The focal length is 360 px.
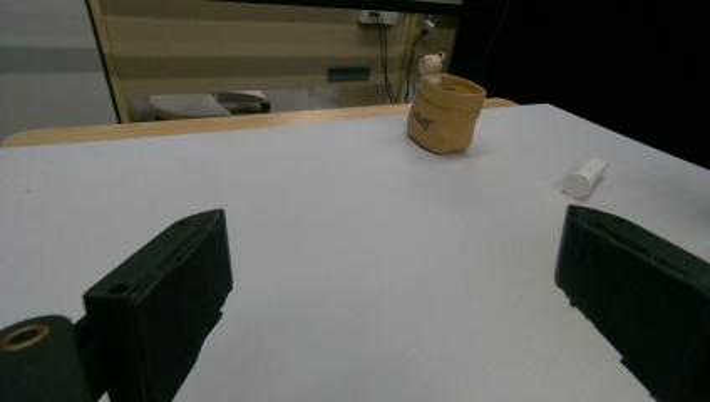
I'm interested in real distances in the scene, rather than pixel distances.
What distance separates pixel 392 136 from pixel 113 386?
43.6cm

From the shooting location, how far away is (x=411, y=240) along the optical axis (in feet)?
0.97

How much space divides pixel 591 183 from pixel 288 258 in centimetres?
32.5

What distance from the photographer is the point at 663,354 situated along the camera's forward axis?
0.07m

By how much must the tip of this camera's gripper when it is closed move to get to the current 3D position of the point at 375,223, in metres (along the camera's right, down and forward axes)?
(0.008, 0.012, 0.197)

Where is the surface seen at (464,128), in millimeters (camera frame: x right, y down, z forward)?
(127, -85, 423)

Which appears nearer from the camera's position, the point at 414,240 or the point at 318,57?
the point at 414,240

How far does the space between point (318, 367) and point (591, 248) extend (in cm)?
15.7

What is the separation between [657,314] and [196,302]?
90mm

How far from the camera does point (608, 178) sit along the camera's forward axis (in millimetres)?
438

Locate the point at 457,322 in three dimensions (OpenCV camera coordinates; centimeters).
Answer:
(6.5, 7.7, 23.1)

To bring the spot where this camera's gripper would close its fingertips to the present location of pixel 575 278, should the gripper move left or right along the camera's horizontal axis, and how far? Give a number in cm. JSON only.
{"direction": "right", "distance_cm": 4.4}

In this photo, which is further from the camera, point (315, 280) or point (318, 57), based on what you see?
point (318, 57)

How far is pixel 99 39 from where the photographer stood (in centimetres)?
115.1

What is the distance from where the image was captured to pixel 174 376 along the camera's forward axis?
6.8cm

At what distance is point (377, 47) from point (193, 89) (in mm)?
792

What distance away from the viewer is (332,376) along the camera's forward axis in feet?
0.63

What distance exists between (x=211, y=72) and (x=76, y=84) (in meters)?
0.42

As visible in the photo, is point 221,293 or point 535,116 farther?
point 535,116

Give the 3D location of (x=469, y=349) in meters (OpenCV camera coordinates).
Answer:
(0.068, 0.088, 0.215)

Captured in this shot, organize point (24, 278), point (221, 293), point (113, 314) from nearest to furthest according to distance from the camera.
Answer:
point (113, 314)
point (221, 293)
point (24, 278)

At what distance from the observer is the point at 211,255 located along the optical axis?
8.2 centimetres

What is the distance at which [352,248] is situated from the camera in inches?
11.02

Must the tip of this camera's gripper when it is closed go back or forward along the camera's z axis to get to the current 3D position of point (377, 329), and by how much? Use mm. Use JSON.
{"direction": "forward", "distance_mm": 107}

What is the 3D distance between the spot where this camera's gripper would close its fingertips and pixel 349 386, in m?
0.12

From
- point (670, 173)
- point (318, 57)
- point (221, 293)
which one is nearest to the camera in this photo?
point (221, 293)

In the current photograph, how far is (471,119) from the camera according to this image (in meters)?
0.42
